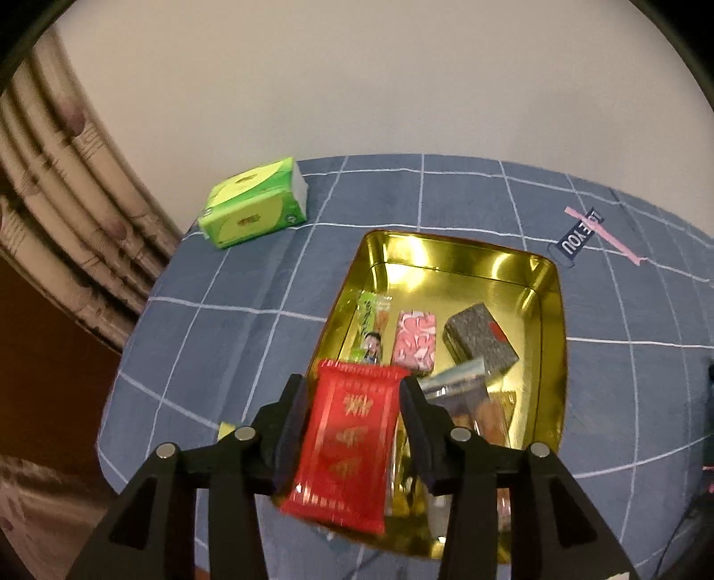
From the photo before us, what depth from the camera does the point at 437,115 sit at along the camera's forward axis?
31.7 cm

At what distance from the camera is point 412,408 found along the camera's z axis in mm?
90

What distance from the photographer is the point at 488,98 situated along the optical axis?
26.7 cm

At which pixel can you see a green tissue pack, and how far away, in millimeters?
(255,207), 301 millimeters

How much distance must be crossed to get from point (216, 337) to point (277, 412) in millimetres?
227

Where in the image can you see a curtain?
[67,214]

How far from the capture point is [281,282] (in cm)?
28.9

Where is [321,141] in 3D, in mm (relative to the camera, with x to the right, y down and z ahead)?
(-53, -280, 401)

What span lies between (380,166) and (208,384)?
0.374 m

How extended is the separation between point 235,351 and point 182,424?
3.93 inches

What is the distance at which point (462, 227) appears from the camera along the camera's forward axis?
0.936 ft

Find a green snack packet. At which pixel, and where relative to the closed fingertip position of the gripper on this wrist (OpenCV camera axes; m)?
[373, 323], offset (0.018, -0.022, 0.098)

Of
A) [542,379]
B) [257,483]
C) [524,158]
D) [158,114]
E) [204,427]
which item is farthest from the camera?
[158,114]

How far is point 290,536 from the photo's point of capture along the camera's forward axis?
159 mm

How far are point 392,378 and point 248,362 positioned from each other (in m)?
0.147

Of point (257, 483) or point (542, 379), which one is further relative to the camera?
point (542, 379)

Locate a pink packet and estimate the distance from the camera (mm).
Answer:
(415, 341), 202 mm

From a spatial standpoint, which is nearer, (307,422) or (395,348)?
(307,422)

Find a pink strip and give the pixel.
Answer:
(614, 243)

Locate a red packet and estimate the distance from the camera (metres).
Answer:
[350,440], 0.147 metres

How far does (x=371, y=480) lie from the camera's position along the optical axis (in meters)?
0.133

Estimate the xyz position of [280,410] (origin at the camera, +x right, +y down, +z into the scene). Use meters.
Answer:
(-0.024, 0.034, 0.084)

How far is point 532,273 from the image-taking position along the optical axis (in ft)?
0.691
